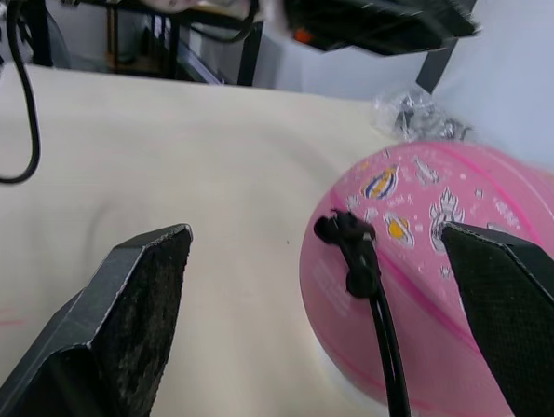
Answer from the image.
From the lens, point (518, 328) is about 7cm away.
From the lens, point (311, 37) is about 20cm away.
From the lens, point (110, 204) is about 34cm away.
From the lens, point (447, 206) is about 18cm away.
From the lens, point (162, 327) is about 8cm away.
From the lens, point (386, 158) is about 21cm away.
